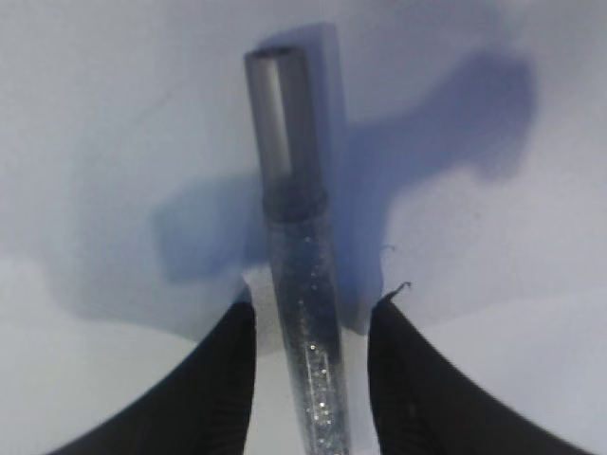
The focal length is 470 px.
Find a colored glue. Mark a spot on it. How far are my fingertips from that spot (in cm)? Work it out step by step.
Where the fingertips would meet: at (313, 335), depth ≈ 12.0 cm
Colored glue: at (302, 314), depth ≈ 10.9 cm
Forward = object depth - fingertip depth = 10.9 - 12.0 = -1.1 cm
Right of the fingertips ≈ -0.3 cm
Down from the fingertips ≈ -0.8 cm
Distance = √(forward² + right² + down²) = √((-1.1)² + (-0.3)² + (-0.8)²) = 1.4 cm
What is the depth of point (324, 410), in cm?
12.4
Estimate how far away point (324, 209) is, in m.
0.100
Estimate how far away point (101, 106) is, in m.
0.088
